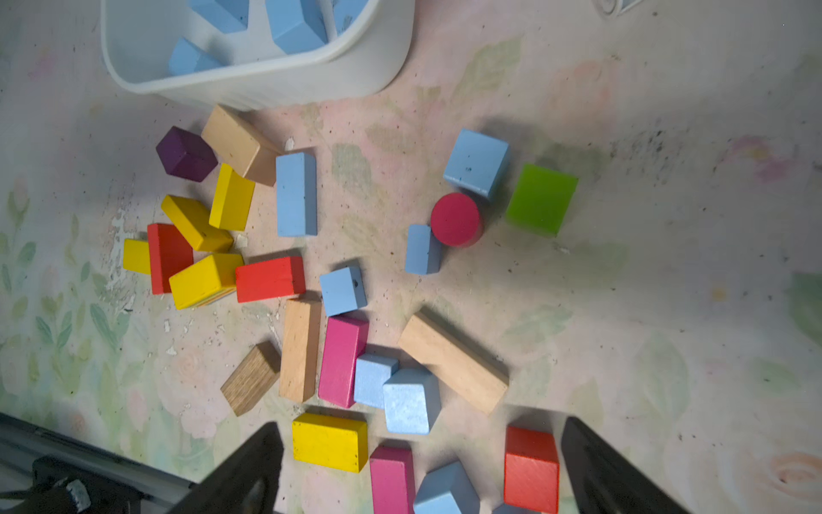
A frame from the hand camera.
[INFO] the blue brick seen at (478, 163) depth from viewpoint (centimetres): 17.1
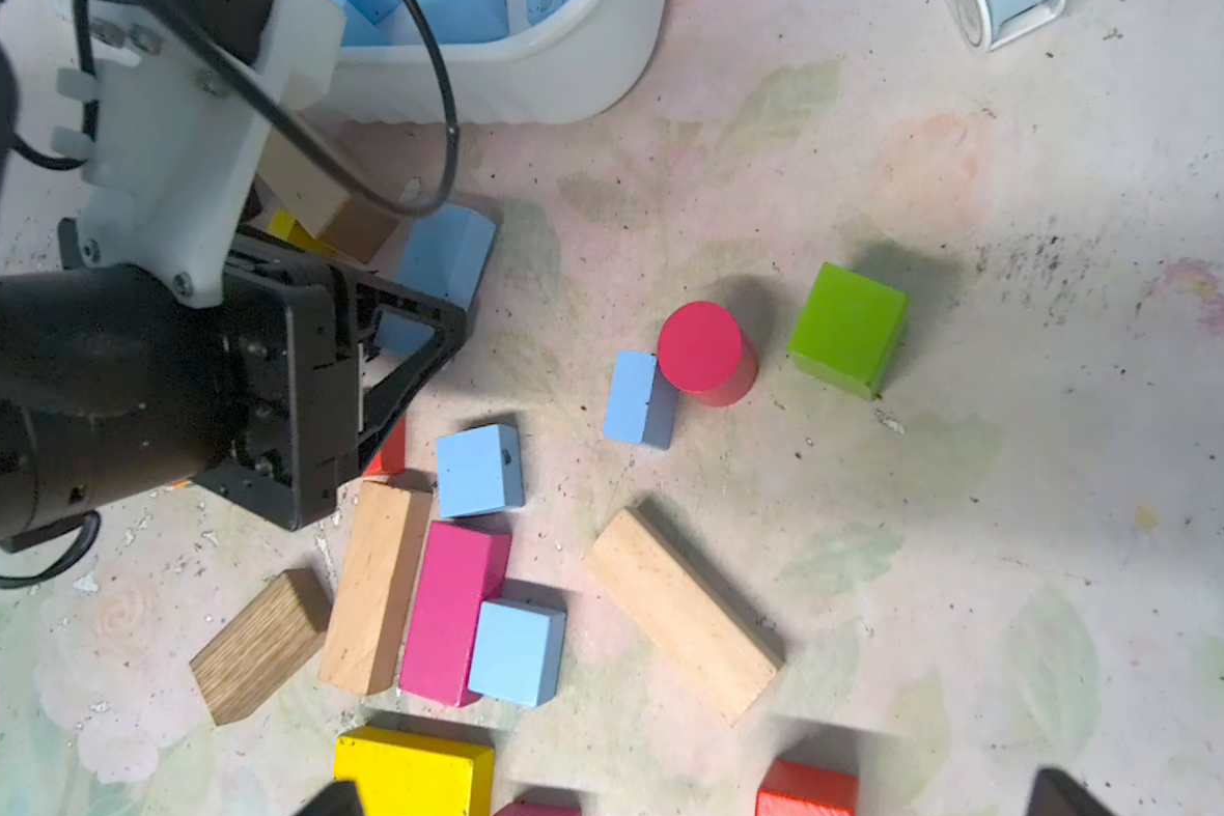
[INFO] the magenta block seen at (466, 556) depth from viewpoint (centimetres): 26.3
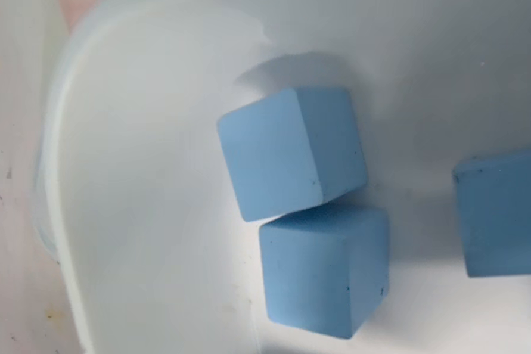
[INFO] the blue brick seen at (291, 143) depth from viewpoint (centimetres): 10.7
